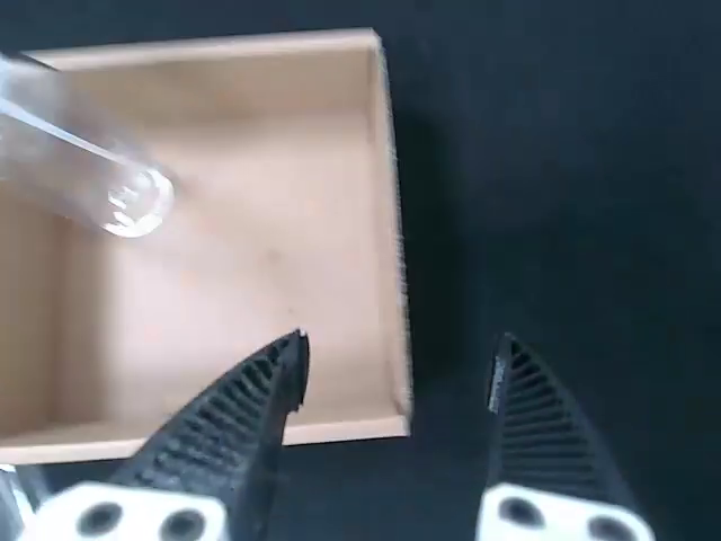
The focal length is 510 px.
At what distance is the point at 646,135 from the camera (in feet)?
0.850

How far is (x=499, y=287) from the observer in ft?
0.828

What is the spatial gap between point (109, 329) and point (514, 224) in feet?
0.676

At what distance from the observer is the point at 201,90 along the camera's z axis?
23.8 cm

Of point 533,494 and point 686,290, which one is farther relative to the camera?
point 686,290

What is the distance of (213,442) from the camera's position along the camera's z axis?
0.094m

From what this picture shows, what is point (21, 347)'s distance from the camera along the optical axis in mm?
239

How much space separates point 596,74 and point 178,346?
0.251 metres

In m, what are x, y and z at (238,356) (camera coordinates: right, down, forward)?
(-0.056, 0.045, 0.246)

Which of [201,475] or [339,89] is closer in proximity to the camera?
[201,475]

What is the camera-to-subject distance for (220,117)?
10.14 inches

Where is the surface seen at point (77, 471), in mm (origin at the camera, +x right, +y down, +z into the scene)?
(-127, 96, 236)

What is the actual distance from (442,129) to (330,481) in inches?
7.16

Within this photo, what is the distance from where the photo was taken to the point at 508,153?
260mm

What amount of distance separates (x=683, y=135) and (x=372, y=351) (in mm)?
190

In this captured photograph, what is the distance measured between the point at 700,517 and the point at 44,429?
30.8cm

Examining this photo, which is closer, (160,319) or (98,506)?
(98,506)

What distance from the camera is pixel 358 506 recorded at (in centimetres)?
24.2

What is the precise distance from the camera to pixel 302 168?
256mm

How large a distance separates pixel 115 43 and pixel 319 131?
12.1 cm

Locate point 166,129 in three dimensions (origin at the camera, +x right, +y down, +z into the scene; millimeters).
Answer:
(-95, -68, 261)
